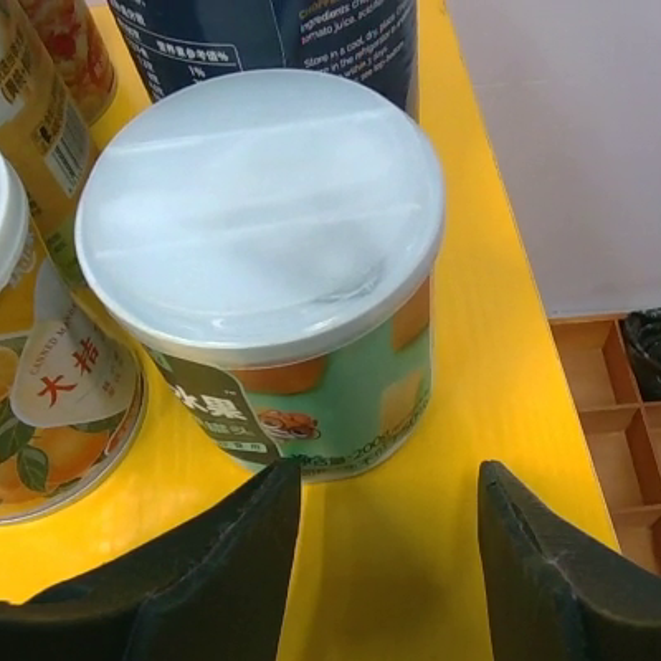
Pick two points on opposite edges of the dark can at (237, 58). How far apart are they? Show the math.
Actual size ≈ 6.5 cm
Endpoints: (134, 58), (415, 58)
Size in pixels = 415 − 134 = 281 px
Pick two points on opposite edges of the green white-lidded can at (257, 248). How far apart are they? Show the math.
Actual size ≈ 8.4 cm
Endpoints: (241, 461), (272, 70)
Size in pixels = √((272 − 241)² + (461 − 70)²) = 392 px
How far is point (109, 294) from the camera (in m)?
0.11
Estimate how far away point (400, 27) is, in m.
0.15
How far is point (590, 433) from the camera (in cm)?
53.0
